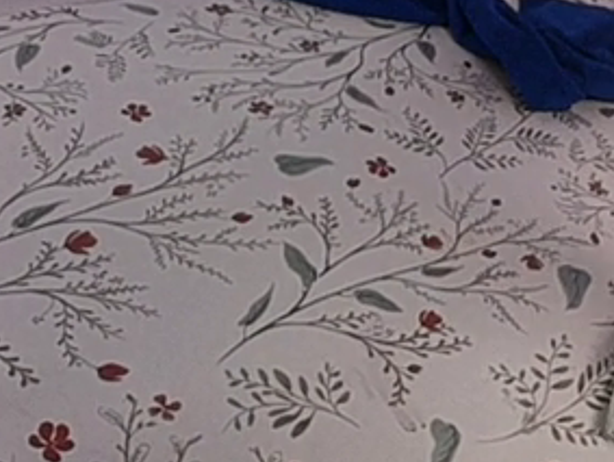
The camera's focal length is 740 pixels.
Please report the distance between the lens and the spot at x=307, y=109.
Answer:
44.2 centimetres
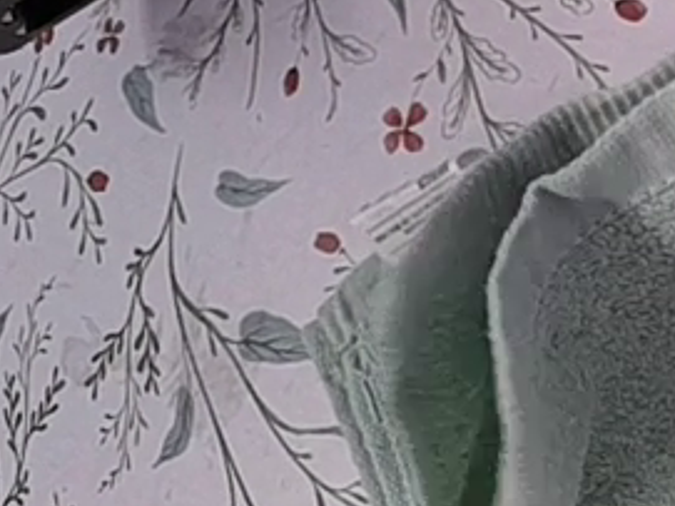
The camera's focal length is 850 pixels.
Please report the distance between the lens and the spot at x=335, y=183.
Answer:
22.5 centimetres
